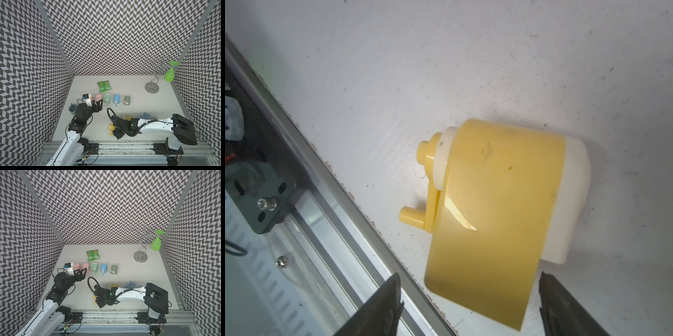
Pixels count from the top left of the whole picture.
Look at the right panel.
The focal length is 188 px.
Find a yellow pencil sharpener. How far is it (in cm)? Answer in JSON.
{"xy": [498, 209], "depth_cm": 8.0}
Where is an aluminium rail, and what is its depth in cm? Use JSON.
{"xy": [334, 192], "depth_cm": 15.7}
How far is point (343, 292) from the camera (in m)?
0.159
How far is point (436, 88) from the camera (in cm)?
13.3
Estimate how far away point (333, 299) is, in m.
0.161
